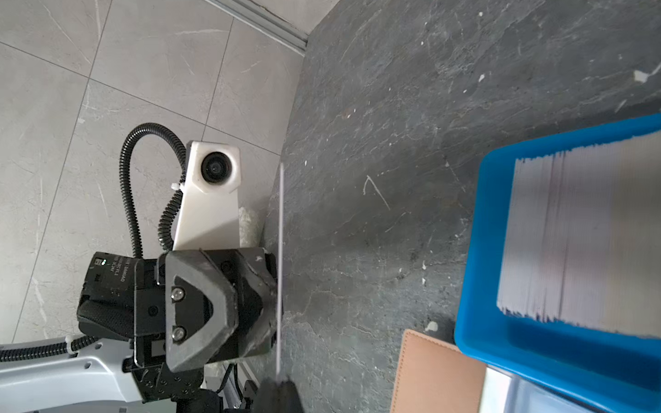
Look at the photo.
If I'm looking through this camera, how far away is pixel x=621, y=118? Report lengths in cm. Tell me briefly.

The scene depth at pixel x=621, y=118 is 22.5 cm.

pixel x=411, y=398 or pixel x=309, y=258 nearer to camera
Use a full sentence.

Comparing pixel x=411, y=398 and pixel x=309, y=258, the smaller distance from the camera belongs to pixel x=411, y=398.

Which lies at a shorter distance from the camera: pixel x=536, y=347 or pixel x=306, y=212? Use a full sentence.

Of pixel x=536, y=347 and pixel x=306, y=212, the camera is closer to pixel x=536, y=347.

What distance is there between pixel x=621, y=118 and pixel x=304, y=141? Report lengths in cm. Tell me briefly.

The straight-line distance between pixel x=621, y=118 and pixel x=304, y=141 is 47.4 cm.

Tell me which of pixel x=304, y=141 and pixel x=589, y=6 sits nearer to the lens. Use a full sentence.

Of pixel x=304, y=141 and pixel x=589, y=6, the shallower in depth is pixel x=589, y=6.

